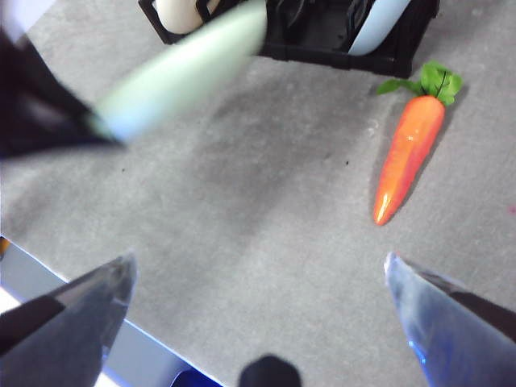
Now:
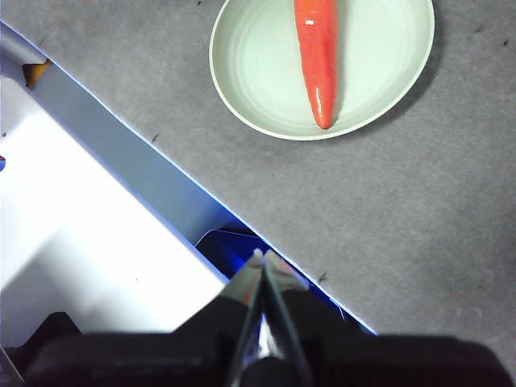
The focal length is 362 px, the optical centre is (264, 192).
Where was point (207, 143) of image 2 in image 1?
hidden
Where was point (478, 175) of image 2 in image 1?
[347, 265]
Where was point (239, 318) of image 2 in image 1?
on the gripper
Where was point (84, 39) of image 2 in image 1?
[29, 213]
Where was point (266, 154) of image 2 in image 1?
[183, 281]
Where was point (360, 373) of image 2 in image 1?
on the gripper
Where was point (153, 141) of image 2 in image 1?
hidden
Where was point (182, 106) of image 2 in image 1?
[111, 254]
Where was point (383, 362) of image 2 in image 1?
on the gripper
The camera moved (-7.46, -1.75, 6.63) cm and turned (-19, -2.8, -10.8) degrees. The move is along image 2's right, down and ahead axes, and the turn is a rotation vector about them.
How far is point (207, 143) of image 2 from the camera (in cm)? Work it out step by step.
Match in image 1: hidden, so can't triangulate
Estimated depth ≈ 36.0 cm
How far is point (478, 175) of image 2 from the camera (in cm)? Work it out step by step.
Match in image 1: (347, 265)
Lens distortion: small
Corrected for the turn = (347, 265) rotated by (19, 2.8, 10.8) degrees = (360, 160)
Disparity in x = 360 - 478 = -118 px
Pixels from centre = 360 - 264 = 96 px
Depth = (focal length · move right - pixels from centre · move ahead) / disparity = (362 · (-7.46) - 96 · 6.63) / (-118) = (-2700.52 - 636.48) / (-118) = -3337 / (-118) = 28.3 cm
